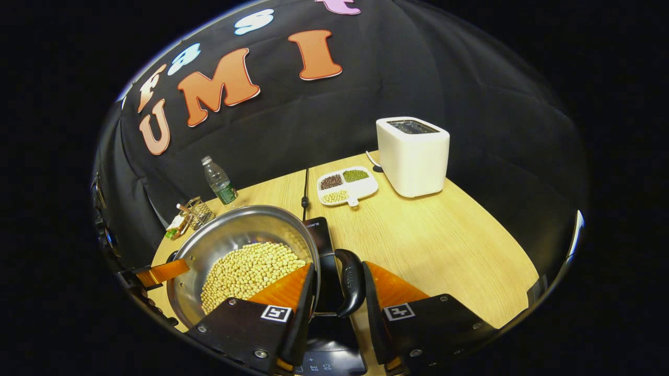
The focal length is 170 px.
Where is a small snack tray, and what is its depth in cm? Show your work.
Location: (342, 191)
Endpoints: (317, 195), (376, 180)
Size in pixels = √((376 - 317)² + (195 - 180)²) = 61 px
True size ≈ 15.4 cm
Depth = focal length · true size / size in pixels = 170 · 15.4 / 61 = 42.9 cm
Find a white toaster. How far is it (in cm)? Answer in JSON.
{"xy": [414, 142], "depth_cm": 24.1}
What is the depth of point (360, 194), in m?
0.384
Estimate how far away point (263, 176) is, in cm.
65.1
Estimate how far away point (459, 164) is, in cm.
63.8
